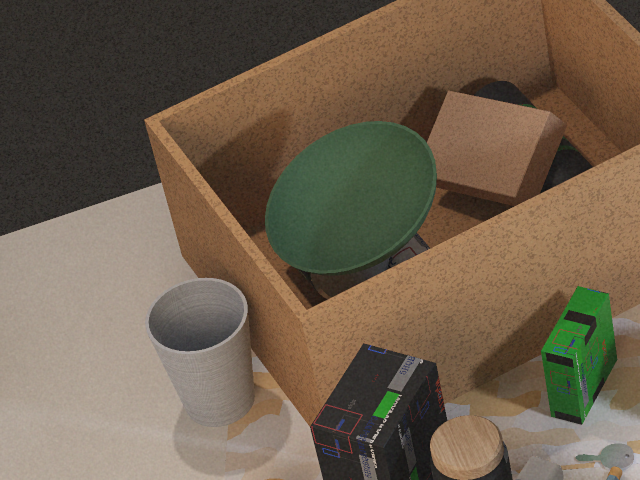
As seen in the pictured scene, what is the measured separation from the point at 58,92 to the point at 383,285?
1812mm

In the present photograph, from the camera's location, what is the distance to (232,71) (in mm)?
3964

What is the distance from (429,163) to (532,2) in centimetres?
28.4

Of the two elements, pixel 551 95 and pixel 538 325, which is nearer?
pixel 538 325

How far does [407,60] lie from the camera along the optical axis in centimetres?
252.8

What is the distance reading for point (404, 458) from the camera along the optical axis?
7.121ft

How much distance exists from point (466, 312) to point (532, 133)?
0.703ft

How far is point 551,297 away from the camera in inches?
92.76

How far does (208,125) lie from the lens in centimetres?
245.9

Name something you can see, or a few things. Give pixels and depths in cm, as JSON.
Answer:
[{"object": "jar", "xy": [469, 451], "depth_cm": 212.7}, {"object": "box", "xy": [579, 355], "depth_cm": 228.6}]

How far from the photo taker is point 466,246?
226.8 centimetres

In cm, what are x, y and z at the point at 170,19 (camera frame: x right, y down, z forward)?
(-21.8, -32.1, 406.8)

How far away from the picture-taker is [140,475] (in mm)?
2370

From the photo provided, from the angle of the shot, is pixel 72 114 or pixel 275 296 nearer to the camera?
pixel 275 296

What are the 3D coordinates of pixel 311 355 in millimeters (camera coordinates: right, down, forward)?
(-7, 93, 2257)

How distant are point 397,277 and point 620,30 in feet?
1.098

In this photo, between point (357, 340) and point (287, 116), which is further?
point (287, 116)

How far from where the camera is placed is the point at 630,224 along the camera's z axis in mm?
2349
